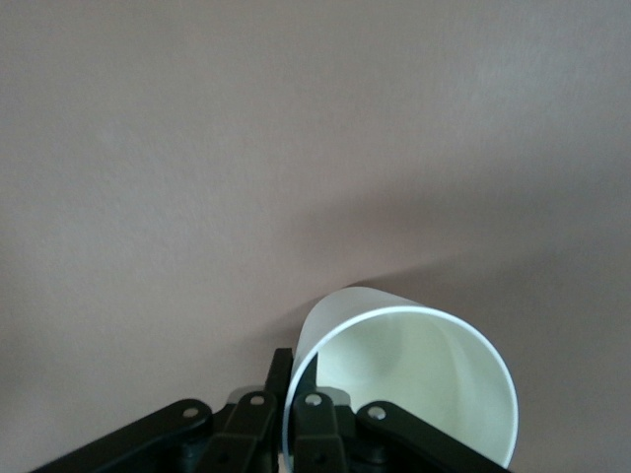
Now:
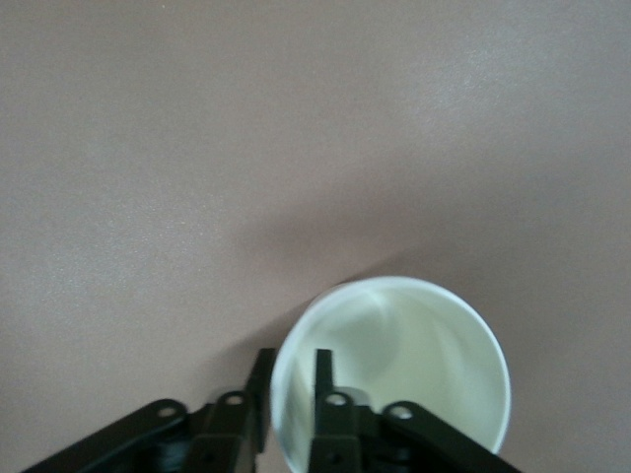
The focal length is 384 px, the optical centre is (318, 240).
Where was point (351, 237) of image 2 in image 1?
[338, 243]
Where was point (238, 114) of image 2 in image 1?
[241, 114]
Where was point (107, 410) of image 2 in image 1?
[104, 371]
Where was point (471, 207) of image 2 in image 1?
[462, 226]
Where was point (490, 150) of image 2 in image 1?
[490, 170]
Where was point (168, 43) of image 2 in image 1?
[181, 39]
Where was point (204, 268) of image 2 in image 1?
[198, 256]
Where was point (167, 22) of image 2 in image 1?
[182, 18]
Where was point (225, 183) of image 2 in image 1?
[223, 179]
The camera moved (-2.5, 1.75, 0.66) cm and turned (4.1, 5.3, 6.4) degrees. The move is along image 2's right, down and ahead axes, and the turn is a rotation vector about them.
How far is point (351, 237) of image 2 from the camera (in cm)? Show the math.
Match in image 1: (338, 243)
Lens distortion: small
Without the rotation = (338, 243) rotated by (-4.1, -5.3, -6.4) degrees = (304, 270)
Shift in x = 304 - 351 = -47 px
Pixels from centre = 304 - 318 = -14 px
Depth = (focal length * move right - pixels from centre * move ahead) / shift = (384 * (-2.5) - (-14) * 0.66) / (-47) = (-960 - (-9.24)) / (-47) = -950.76 / (-47) = 20.2 cm
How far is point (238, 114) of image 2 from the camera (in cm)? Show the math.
Match in image 1: (241, 114)
Lens distortion: small
Without the rotation = (241, 114) rotated by (-4.1, -5.3, -6.4) degrees = (193, 152)
Shift in x = 193 - 238 = -45 px
Pixels from centre = 193 - 318 = -125 px
Depth = (focal length * move right - pixels from centre * move ahead) / shift = (384 * (-2.5) - (-125) * 0.66) / (-45) = (-960 - (-82.5)) / (-45) = -877.5 / (-45) = 19.5 cm
